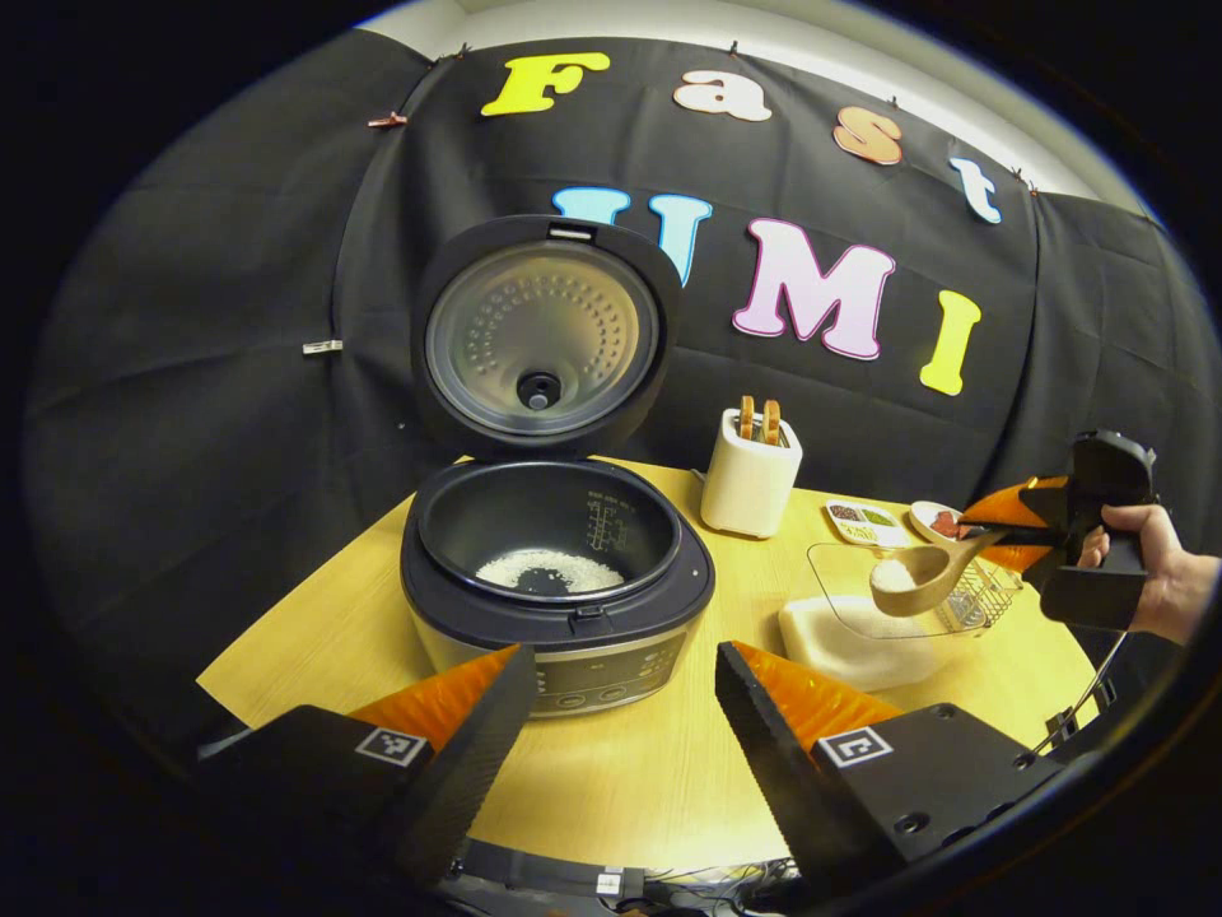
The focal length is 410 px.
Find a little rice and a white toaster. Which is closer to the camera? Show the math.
Little rice: at (565, 566), depth ≈ 40.9 cm
White toaster: at (751, 474), depth ≈ 55.9 cm
Comparison: 40.9 < 55.9
Answer: little rice
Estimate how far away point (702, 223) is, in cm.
68.0
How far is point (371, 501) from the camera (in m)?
0.877
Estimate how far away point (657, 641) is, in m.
0.229
